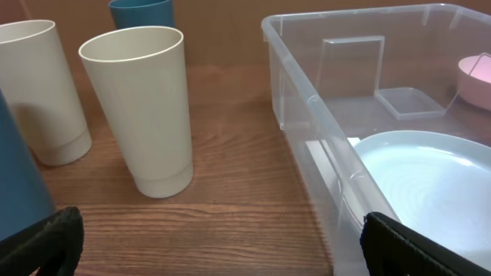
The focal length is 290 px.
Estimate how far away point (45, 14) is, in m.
0.570
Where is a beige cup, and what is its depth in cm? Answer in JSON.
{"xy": [145, 119], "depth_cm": 24.7}
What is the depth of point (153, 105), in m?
0.242
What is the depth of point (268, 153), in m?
0.366
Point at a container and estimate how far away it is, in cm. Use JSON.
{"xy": [367, 81], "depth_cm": 44.6}
